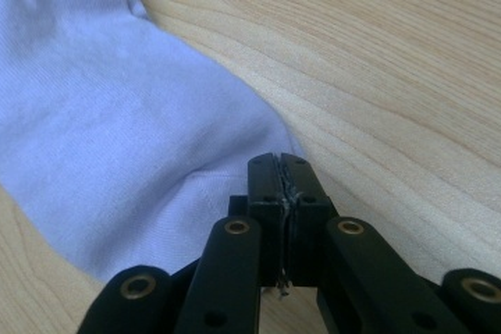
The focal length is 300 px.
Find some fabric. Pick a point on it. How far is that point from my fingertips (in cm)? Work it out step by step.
Where the fingertips would meet: at (269, 190), depth ≈ 11.2 cm
Fabric: at (124, 128), depth ≈ 11.7 cm
Forward = object depth - fingertip depth = 11.7 - 11.2 = 0.5 cm
Right of the fingertips ≈ -5.6 cm
Down from the fingertips ≈ -2.3 cm
Straight-line distance = √(forward² + right² + down²) = √(0.5² + (-5.6)² + (-2.3)²) = 6.1 cm
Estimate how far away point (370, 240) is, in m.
0.067
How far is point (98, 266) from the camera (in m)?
0.108
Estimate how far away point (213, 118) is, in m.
0.104
